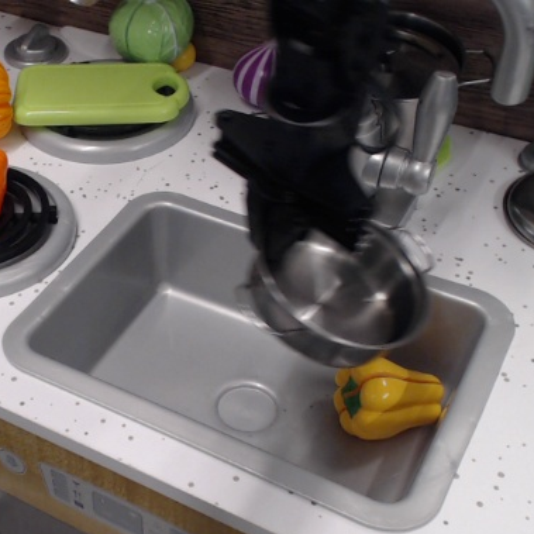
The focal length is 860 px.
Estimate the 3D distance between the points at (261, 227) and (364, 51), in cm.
13.0
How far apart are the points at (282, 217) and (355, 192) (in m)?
0.042
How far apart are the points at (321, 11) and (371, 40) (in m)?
0.053
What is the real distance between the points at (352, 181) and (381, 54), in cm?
6.6
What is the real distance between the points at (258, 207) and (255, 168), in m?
0.022
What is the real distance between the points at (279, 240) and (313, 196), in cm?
3.6
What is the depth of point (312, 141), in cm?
41.2
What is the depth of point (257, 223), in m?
0.479
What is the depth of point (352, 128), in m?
0.437
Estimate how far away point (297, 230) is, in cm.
45.6
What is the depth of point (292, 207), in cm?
44.7
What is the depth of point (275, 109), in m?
0.400
